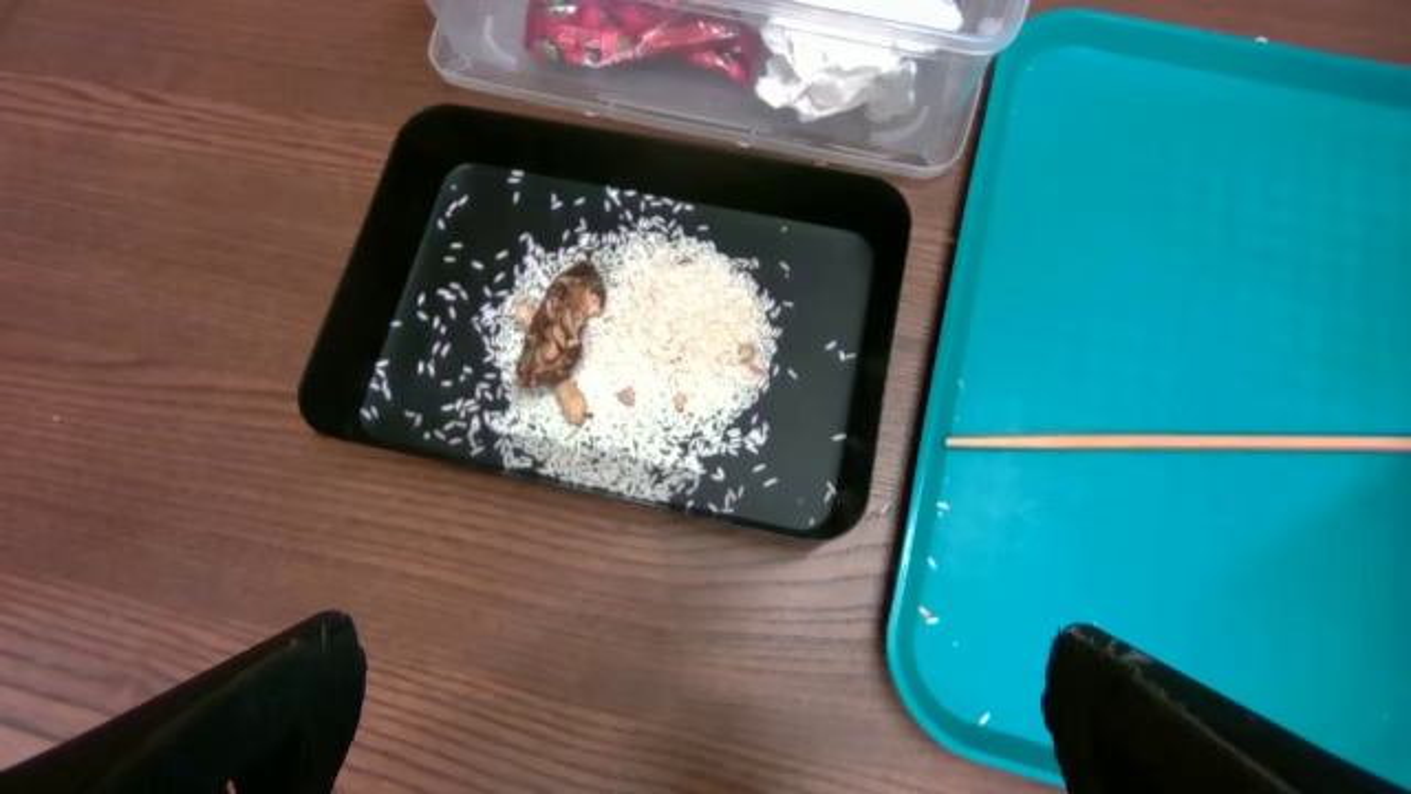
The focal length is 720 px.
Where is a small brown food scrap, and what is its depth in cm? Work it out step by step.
Location: (576, 296)
Edges: (535, 386), (588, 262)
Size in pixels = √((588 - 535)² + (386 - 262)²) = 135 px
Real size ≈ 7.1 cm
Depth = focal length · real size / size in pixels = 720 · 7.1 / 135 = 37.9 cm
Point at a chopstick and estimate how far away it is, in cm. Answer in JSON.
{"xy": [1099, 440], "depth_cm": 35.4}
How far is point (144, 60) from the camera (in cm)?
43.9
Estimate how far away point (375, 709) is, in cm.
33.1
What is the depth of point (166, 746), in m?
0.06
